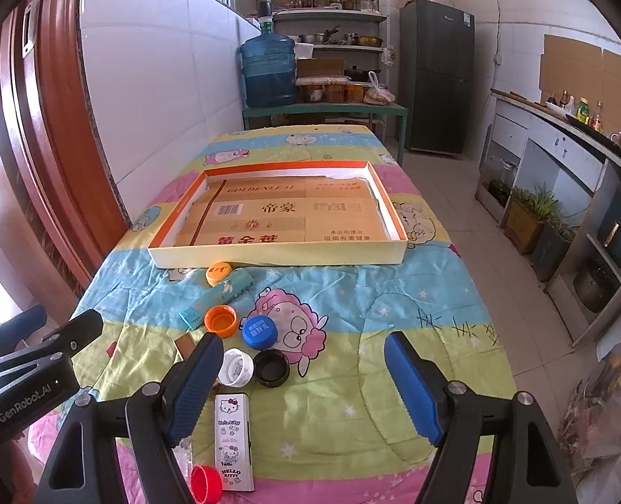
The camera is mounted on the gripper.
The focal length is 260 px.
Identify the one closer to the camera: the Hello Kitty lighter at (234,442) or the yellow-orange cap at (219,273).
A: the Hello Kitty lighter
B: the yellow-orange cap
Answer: A
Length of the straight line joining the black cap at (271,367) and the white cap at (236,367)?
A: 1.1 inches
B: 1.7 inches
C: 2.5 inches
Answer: A
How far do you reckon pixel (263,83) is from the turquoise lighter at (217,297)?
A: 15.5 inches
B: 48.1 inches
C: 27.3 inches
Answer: B
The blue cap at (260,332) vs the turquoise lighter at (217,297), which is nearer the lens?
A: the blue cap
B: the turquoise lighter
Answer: A
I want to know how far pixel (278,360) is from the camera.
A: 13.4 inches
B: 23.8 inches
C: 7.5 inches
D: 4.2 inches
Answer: C
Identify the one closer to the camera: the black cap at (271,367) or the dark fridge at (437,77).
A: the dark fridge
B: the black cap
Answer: B
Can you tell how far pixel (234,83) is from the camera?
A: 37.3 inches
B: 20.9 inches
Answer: A
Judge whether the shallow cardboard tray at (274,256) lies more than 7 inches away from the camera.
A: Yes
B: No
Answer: A
